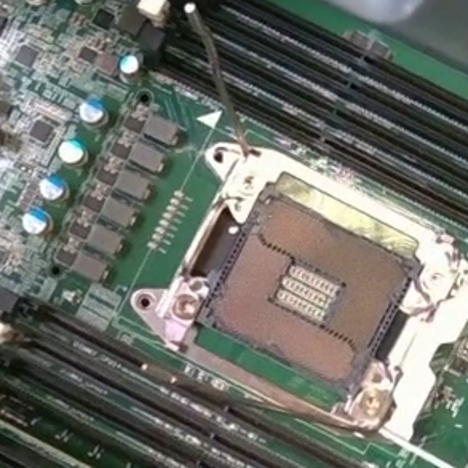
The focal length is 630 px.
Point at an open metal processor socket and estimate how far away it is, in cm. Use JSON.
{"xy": [307, 293], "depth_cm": 21.5}
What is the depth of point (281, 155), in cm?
21.4
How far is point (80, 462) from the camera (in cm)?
21.5
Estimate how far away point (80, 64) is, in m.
0.22
